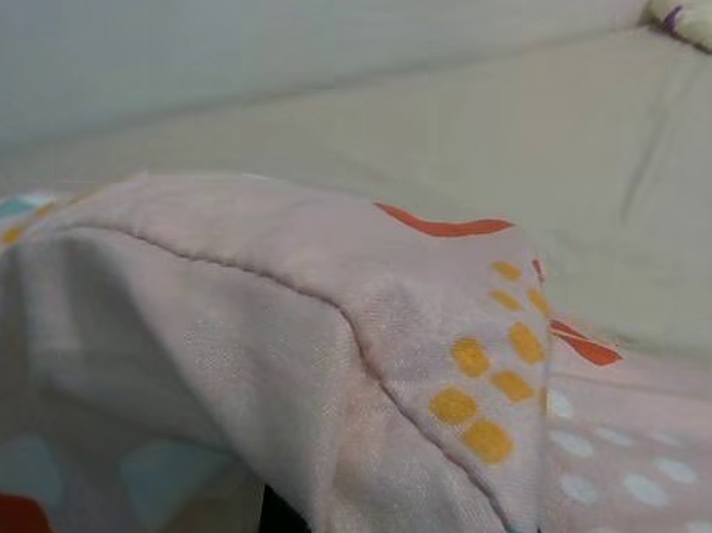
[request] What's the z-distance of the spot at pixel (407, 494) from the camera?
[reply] About 0.06 m.
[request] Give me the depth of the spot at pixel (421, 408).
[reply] About 0.07 m.
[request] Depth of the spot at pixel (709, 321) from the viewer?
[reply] About 0.59 m.
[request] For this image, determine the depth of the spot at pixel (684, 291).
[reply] About 0.62 m.
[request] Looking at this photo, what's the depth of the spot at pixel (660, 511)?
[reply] About 0.10 m.
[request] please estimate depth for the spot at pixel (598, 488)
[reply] About 0.10 m.
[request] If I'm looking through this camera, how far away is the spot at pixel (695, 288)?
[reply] About 0.63 m.
